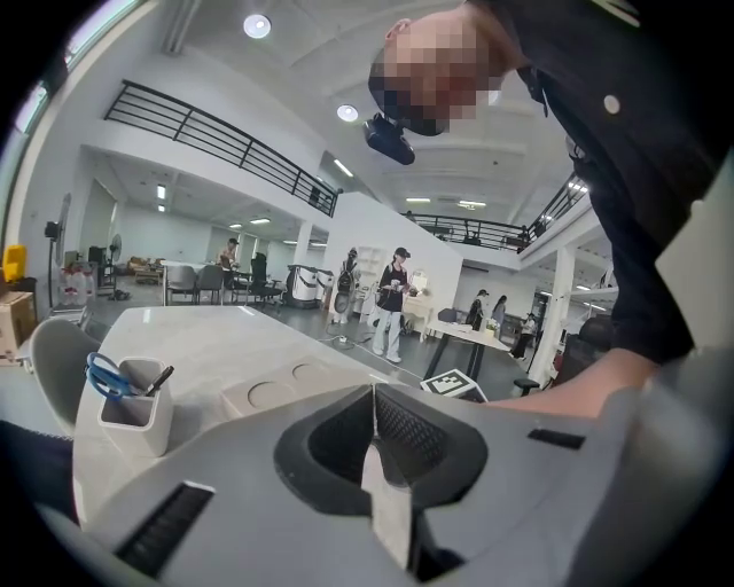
When you look at this picture and think about how far things are from the camera, which would you say is nearer, the surface at (x=296, y=317) or the box at (x=275, y=394)? The box at (x=275, y=394).
What's the distance to the surface at (x=475, y=213) from the camera position, in metres? No need to be exact. 7.0m.
camera to the surface at (x=364, y=343) distance pls
Report lengths in metres. No need to be exact. 2.9m.
Can you tell if the surface at (x=273, y=360) is closer to the camera than the surface at (x=334, y=214)? Return a boolean. True
which is nearer, the surface at (x=359, y=304) or the surface at (x=260, y=248) The surface at (x=359, y=304).
